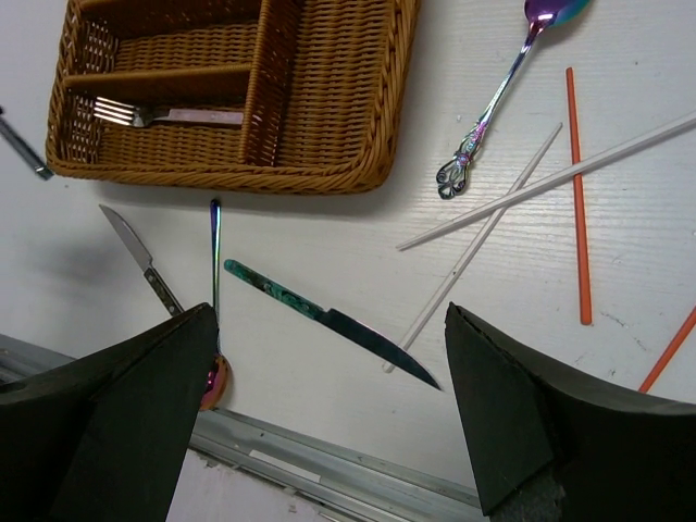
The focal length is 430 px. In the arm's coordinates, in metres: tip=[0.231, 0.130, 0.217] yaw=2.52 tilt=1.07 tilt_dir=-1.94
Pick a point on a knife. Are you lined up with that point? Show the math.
Knife: pixel (337, 321)
Spot straight below the gripper: (448, 319)
Error right in the picture ≈ -0.093 m
Error up in the picture ≈ -0.002 m
Picture right, in the arm's axes = (cos(yaw), sin(yaw)) = (cos(2.52), sin(2.52)) = (-0.813, 0.582)
Picture up, in the arm's axes = (-sin(yaw), cos(yaw)) = (-0.582, -0.813)
Move = error right × picture right + error up × picture up = -0.093 × (-0.813, 0.582) + (-0.002) × (-0.582, -0.813) = (0.077, -0.052) m
Target = tip + move = (0.231, 0.130) + (0.077, -0.052) = (0.308, 0.078) m
Length of the move = √(0.077² + (-0.052)²) = 0.093 m
Lined up (within 0.02 m)? 0.093 ≥ 0.02, so no
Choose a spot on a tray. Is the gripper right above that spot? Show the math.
Tray: pixel (312, 70)
Spot straight below the gripper: (448, 319)
Error right in the picture ≈ -0.118 m
Error up in the picture ≈ 0.232 m
Picture right, in the arm's axes = (cos(yaw), sin(yaw)) = (cos(2.52), sin(2.52)) = (-0.813, 0.582)
Picture up, in the arm's axes = (-sin(yaw), cos(yaw)) = (-0.582, -0.813)
Move = error right × picture right + error up × picture up = -0.118 × (-0.813, 0.582) + 0.232 × (-0.582, -0.813) = (-0.039, -0.257) m
Target = tip + move = (0.231, 0.130) + (-0.039, -0.257) = (0.192, -0.127) m
Length of the move = √((-0.039)² + (-0.257)²) = 0.260 m
Lined up (within 0.02 m)? 0.260 ≥ 0.02, so no
